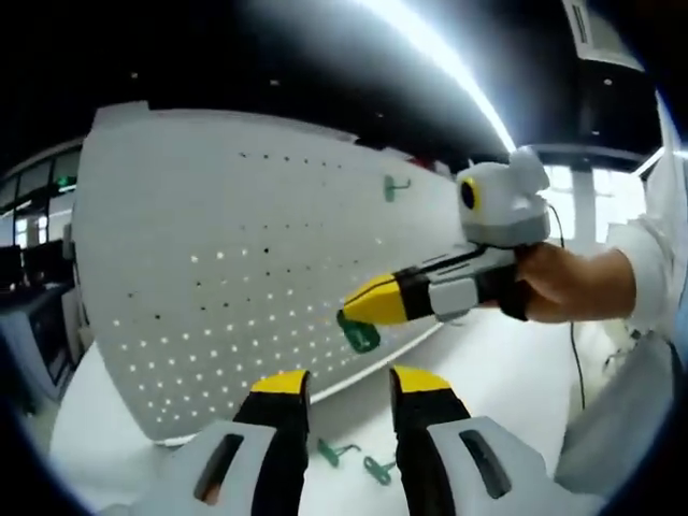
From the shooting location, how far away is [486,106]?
2091 mm

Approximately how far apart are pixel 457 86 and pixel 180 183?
10.472 feet

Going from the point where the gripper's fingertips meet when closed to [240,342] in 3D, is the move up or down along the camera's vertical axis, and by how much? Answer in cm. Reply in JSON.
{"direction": "down", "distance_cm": 3.8}

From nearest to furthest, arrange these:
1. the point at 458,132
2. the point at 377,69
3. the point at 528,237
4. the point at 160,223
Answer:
the point at 528,237 → the point at 160,223 → the point at 377,69 → the point at 458,132

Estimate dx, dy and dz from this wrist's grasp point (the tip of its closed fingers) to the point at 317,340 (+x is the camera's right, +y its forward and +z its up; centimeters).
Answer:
(-3.8, 17.2, -5.4)

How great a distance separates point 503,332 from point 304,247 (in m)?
0.524

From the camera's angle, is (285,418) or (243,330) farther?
(243,330)

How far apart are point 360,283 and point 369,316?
0.580 ft

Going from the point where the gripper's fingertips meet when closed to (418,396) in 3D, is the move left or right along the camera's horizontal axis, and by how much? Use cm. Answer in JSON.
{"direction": "right", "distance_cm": 3.2}

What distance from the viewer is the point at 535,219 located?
11.9 cm

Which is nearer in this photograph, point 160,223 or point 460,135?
point 160,223

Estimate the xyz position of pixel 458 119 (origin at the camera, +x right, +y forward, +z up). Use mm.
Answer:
(1758, 2782, 2260)

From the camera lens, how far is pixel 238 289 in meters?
0.220

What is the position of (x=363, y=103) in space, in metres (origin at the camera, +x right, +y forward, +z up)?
(0.218, 2.473, 2.089)

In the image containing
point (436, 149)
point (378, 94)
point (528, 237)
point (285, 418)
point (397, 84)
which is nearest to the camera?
point (285, 418)

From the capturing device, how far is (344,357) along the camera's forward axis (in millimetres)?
332

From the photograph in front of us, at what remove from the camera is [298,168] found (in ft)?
0.813

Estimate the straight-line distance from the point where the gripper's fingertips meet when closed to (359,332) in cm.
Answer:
4.7

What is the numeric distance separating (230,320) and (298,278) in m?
0.094

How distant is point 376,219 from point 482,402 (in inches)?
13.18

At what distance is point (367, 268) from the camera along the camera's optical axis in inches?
13.44

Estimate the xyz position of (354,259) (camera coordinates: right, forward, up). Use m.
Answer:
(0.010, 0.323, 0.004)

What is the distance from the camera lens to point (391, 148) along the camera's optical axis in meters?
3.848

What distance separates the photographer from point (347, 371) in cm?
34.1

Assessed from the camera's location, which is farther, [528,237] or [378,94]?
[378,94]

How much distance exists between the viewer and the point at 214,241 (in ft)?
0.650

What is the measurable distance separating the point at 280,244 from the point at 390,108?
3.227 metres
